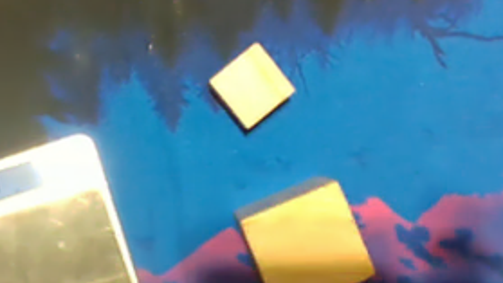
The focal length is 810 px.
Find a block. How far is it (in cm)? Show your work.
Position in the image: (300, 228)
Opposite edges: (256, 264), (353, 224)
Size in the image = sqrt((353 - 256)**2 + (264 - 224)**2) = 105 px
Actual size ~ 4.8 cm
Distance = focal length * actual size / size in the image = 810 * 4.8 / 105 = 37.0 cm
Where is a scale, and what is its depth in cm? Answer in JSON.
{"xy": [11, 224], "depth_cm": 41.4}
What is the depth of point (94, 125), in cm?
42.3
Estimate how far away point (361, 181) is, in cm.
42.3
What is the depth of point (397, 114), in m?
0.420
